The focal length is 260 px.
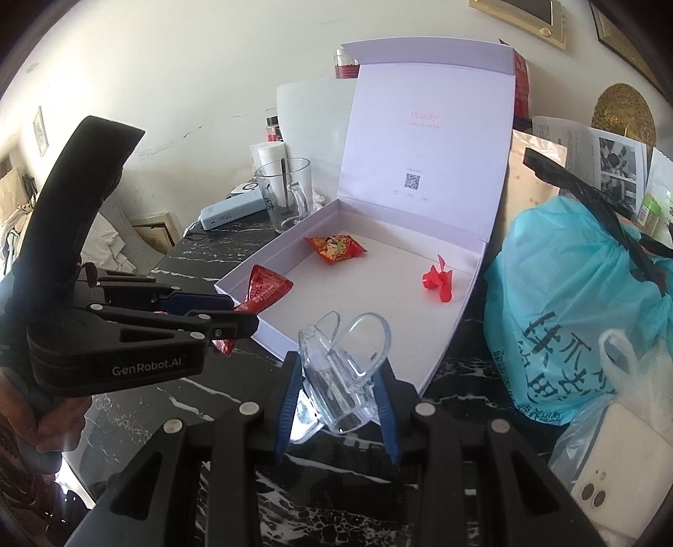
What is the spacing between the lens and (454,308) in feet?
0.891

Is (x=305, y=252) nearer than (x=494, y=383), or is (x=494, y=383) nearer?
(x=494, y=383)

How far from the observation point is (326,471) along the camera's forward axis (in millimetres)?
172

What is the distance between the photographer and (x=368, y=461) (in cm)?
17.5

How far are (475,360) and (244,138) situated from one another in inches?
28.38

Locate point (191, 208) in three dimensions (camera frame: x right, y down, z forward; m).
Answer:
(-0.520, -0.300, 0.805)

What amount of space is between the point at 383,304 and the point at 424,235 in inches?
4.42

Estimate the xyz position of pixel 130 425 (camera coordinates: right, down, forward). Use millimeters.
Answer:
(-232, 152, 194)

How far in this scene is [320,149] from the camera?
0.375m

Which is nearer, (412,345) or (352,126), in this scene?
(412,345)

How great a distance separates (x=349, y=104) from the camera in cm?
31.2

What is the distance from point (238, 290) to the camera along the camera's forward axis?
28.4 centimetres

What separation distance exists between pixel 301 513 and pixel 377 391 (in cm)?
14.9

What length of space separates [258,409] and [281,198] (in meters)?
0.341

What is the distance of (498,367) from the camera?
0.664 feet

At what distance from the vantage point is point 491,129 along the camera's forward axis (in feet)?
0.711

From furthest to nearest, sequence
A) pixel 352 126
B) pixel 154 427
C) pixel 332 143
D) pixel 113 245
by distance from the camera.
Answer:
pixel 113 245
pixel 332 143
pixel 352 126
pixel 154 427

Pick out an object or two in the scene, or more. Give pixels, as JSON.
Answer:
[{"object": "clear plastic clip", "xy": [345, 361]}]
